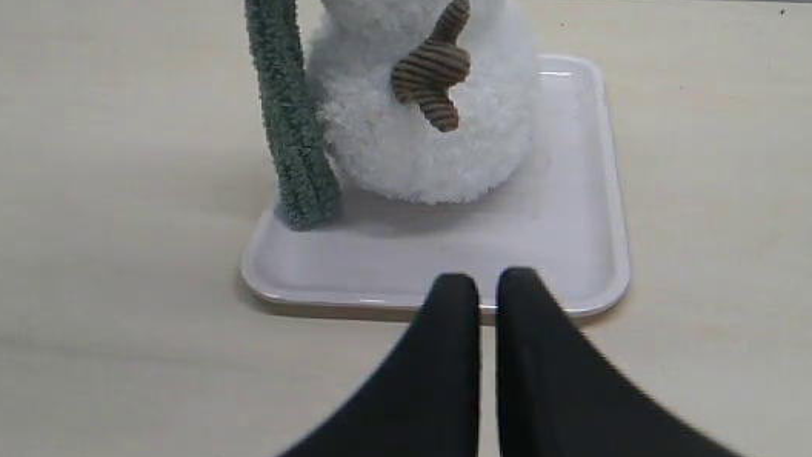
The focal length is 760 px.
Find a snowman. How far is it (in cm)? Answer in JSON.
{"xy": [422, 65], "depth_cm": 33.5}
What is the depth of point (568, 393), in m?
0.079
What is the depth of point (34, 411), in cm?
32.8
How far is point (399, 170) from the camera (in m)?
0.392
